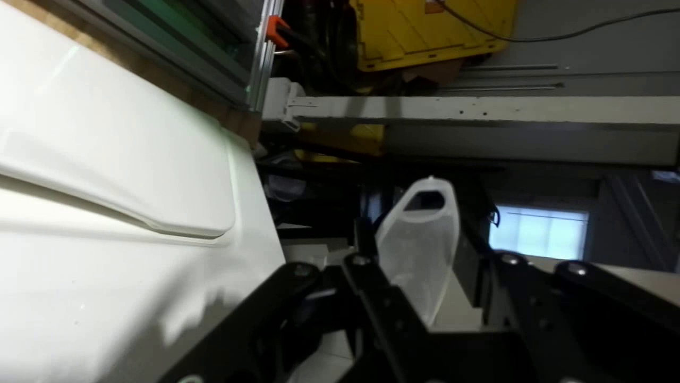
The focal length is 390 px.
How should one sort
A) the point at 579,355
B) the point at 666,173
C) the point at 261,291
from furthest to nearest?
the point at 666,173
the point at 261,291
the point at 579,355

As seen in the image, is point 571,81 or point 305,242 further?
point 571,81

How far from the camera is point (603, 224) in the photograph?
2.769 metres

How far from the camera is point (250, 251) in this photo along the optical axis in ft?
1.182

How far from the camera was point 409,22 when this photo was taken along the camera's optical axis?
1.633m

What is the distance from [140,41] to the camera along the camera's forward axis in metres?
0.313

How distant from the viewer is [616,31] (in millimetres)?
1967

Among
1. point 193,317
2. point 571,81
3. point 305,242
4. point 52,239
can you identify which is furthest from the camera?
point 571,81

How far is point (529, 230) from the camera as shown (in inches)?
114.54

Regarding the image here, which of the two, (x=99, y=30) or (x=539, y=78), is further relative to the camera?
(x=539, y=78)

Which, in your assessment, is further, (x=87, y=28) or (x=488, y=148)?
(x=488, y=148)

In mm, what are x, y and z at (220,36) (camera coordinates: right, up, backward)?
(-130, 168, -415)

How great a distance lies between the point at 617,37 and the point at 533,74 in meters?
0.406

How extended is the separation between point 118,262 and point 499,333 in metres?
0.214

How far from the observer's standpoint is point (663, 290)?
3.913 ft

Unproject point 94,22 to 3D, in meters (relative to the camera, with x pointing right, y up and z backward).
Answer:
(-0.178, 0.123, -0.280)

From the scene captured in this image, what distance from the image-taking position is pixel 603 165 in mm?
2747

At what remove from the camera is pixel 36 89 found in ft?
0.726

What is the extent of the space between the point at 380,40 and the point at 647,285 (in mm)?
1285

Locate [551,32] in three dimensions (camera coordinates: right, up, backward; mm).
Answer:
(1041, 806, -1951)

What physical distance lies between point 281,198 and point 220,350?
1.573 metres

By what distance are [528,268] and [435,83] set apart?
1943 millimetres

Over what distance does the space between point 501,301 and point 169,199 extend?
0.816 feet
